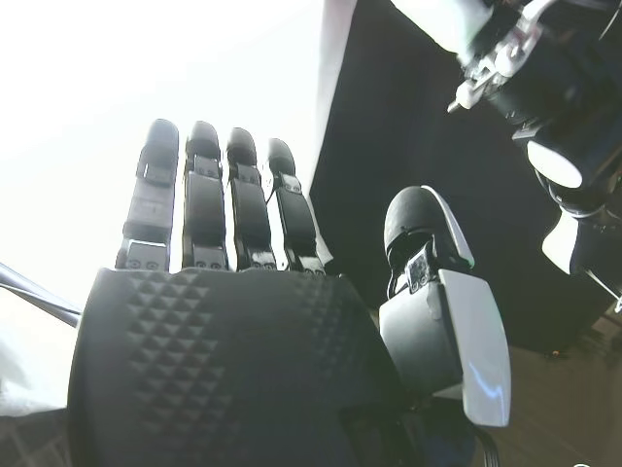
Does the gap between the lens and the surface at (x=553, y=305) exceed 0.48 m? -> yes
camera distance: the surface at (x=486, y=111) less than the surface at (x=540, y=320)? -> yes
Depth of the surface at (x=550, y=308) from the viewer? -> 0.969 m
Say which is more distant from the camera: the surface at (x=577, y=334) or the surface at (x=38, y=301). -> the surface at (x=577, y=334)
